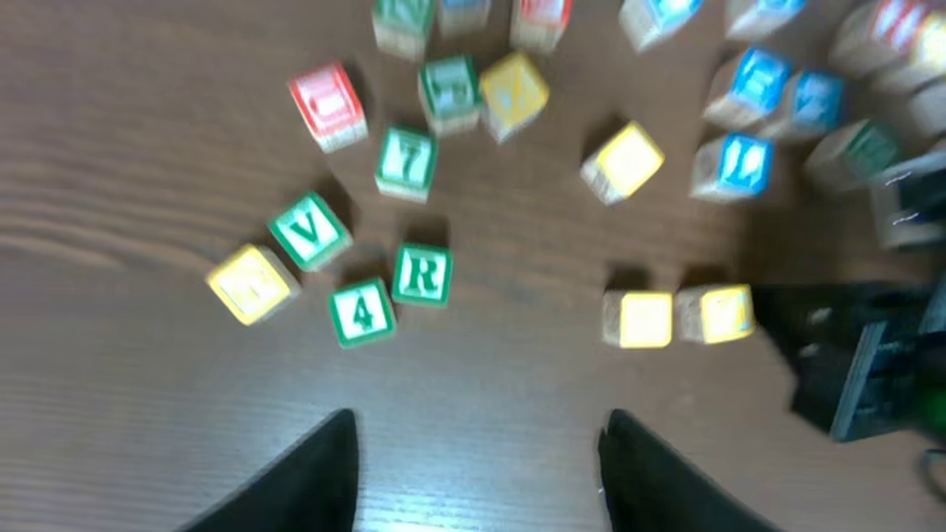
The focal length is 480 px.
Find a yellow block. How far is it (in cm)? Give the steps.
Position in the image: (513, 87)
Edge pixels: (497, 65), (531, 117)
Apparent span = √((531 - 497)² + (117 - 65)²) = 62 px
Actual span ≈ 3.5 cm
Distance from the camera = focal length × actual span / apparent span = 480 × 3.5 / 62 = 27.1 cm
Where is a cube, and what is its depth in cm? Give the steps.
Position in the image: (252, 281)
Edge pixels: (231, 255), (274, 311)
Apparent span = √((274 - 231)² + (311 - 255)²) = 71 px
Actual span ≈ 3.7 cm
Distance from the camera = focal length × actual span / apparent span = 480 × 3.7 / 71 = 25.0 cm
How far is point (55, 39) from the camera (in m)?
0.268
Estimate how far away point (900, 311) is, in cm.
21.5
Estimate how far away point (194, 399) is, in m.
0.274
